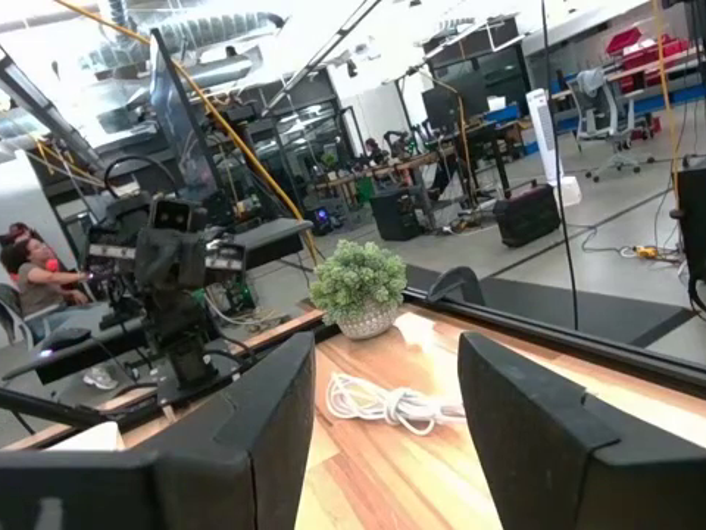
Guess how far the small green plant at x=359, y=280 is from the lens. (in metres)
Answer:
Looks like 0.679m.
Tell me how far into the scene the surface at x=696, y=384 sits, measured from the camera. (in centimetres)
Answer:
About 42.1cm from the camera.
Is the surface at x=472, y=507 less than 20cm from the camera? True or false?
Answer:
False
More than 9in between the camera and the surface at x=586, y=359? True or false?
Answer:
True
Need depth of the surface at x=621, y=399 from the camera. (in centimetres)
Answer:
Approximately 43.6cm.
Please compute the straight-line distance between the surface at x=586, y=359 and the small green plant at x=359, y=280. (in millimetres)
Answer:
That's roughly 304mm.
